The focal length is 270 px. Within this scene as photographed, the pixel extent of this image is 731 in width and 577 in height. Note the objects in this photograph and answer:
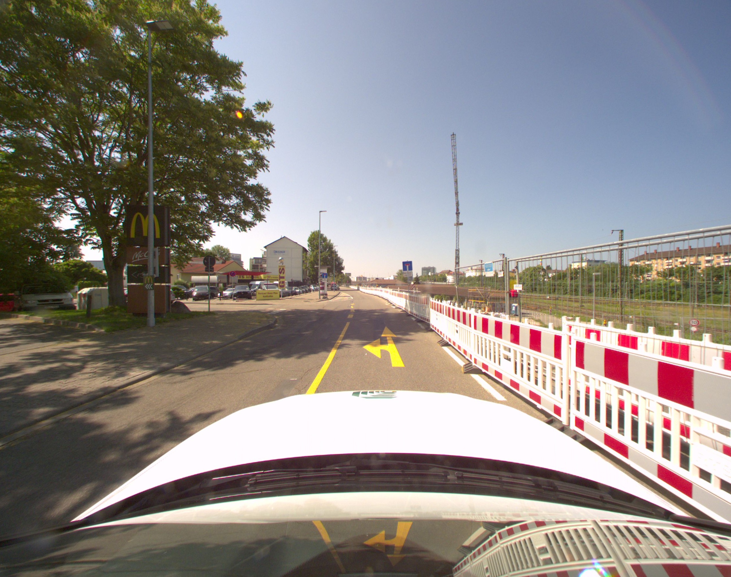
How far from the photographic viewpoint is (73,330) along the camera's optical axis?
8549 mm

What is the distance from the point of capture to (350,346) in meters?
7.15

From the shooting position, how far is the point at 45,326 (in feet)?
31.1

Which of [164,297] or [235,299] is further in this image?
[235,299]

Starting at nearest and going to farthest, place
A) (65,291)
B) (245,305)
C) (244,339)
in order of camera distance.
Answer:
1. (244,339)
2. (65,291)
3. (245,305)

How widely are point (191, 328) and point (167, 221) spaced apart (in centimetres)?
461

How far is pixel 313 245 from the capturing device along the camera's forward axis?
77.8 m

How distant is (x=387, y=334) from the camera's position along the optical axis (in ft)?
28.6

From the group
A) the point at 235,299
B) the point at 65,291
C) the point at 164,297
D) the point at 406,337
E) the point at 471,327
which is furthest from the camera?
the point at 235,299

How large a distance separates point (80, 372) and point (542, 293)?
7.99 meters

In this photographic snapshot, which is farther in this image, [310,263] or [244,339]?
[310,263]

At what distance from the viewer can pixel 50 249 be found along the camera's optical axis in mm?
15585

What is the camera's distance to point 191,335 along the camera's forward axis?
8.22m

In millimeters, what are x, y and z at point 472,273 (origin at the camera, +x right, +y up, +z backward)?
(2555, 330, -6859)

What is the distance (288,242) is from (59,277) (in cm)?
6311

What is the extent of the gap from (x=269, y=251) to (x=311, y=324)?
2832 inches

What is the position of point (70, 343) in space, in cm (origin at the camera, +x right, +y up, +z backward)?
(-768, -143, -700)

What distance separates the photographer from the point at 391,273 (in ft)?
55.4

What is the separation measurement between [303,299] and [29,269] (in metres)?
19.4

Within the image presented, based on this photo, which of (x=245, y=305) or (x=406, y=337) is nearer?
(x=406, y=337)

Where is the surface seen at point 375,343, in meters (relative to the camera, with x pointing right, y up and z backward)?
(0.14, -1.51, -7.33)

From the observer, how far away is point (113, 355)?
5984mm

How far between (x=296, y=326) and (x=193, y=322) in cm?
413
